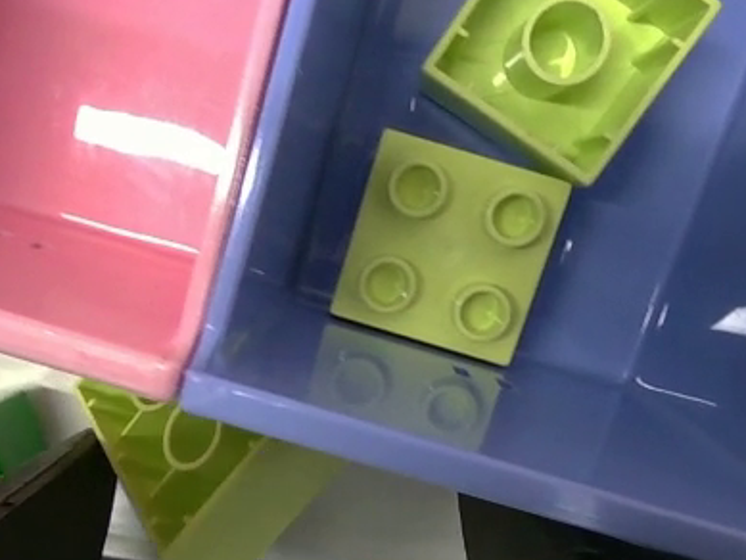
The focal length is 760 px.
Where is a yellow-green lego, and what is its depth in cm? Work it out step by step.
Position in the image: (455, 225)
Edge pixels: (422, 340), (477, 156)
Span in the image = √((477 − 422)² + (340 − 156)²) = 192 px
Real span ≈ 3.1 cm
Distance from the camera = focal length × real span / span in the image = 760 × 3.1 / 192 = 12.3 cm
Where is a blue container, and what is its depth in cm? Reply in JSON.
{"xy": [702, 397], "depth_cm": 11.6}
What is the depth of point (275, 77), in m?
0.07
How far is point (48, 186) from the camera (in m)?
0.14
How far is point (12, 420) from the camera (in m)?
0.15
